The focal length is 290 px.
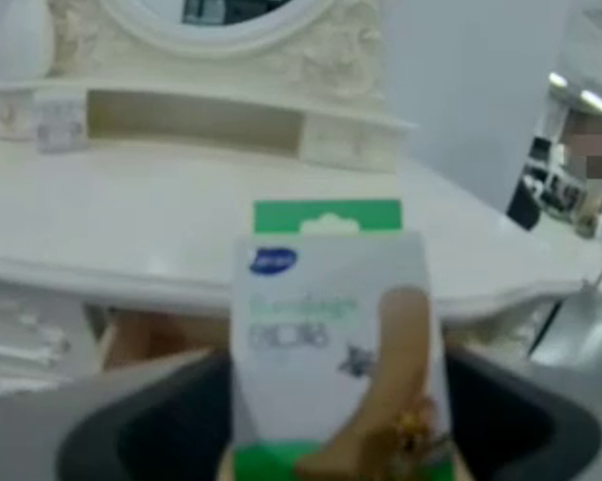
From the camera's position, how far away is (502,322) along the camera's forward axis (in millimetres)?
282

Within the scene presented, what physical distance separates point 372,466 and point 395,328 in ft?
0.141

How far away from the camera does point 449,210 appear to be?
1.156 feet

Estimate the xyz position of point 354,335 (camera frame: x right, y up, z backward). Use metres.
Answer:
(0.016, -0.029, -0.085)

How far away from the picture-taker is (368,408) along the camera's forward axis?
0.080 meters

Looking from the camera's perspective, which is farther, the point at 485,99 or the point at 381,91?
the point at 485,99

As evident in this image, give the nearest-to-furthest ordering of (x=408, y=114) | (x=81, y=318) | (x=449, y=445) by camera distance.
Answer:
(x=449, y=445)
(x=81, y=318)
(x=408, y=114)

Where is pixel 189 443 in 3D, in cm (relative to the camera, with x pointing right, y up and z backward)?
(-2.9, -5.1, -6.5)

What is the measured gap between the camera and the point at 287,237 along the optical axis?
0.099 metres

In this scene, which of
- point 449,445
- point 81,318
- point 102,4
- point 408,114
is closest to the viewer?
point 449,445

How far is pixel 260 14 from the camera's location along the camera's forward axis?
0.414 meters

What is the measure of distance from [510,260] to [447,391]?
24.1 cm

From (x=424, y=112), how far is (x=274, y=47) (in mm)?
354

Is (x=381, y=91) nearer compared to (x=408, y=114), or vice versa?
(x=381, y=91)

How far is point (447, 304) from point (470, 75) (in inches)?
23.90

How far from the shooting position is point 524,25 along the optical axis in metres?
0.468

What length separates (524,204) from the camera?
0.747 meters

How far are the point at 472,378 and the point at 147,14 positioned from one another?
0.598m

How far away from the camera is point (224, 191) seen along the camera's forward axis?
11.88 inches

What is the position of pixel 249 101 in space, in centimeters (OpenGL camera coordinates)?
(-7.5, 19.1, -37.3)

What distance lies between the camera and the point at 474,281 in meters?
0.214

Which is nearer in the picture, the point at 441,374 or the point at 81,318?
the point at 441,374

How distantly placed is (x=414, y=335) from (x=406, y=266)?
0.073ft
